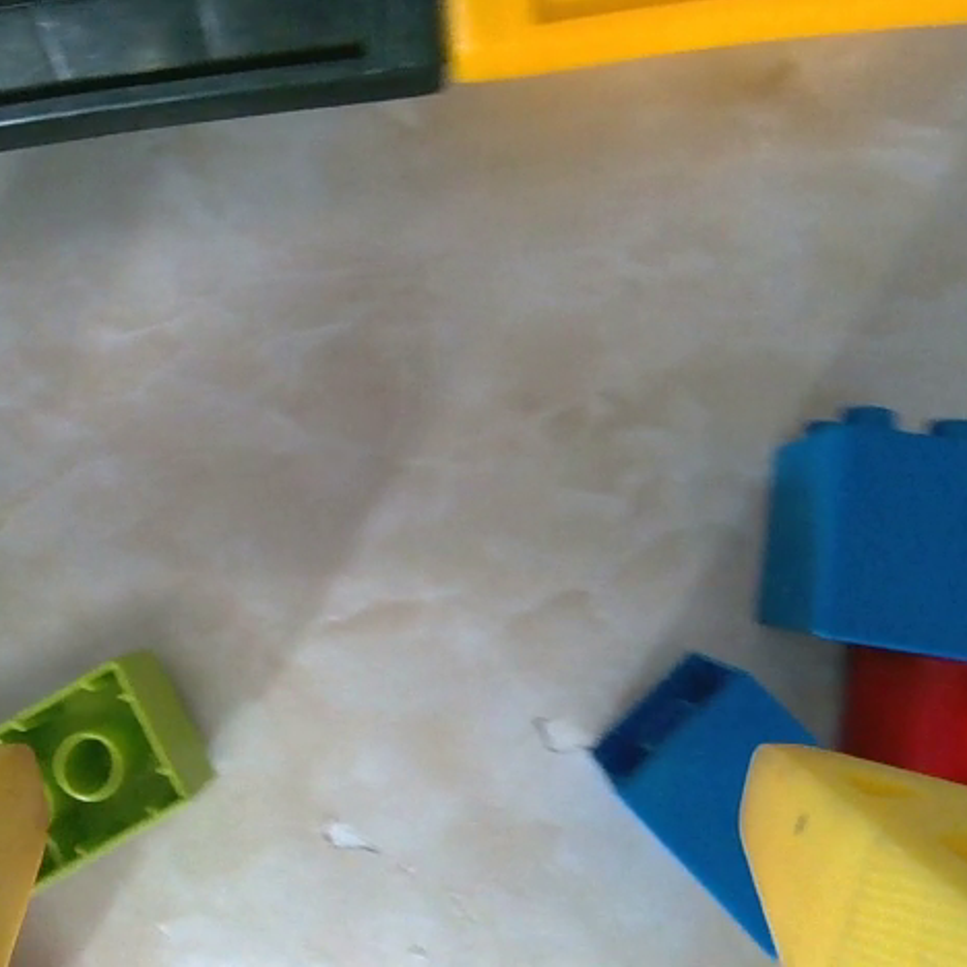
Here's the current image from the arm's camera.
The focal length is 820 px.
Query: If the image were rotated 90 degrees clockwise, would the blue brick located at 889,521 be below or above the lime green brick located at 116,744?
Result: Below.
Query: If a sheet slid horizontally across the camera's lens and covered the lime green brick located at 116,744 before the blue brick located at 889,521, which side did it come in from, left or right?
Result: Left.
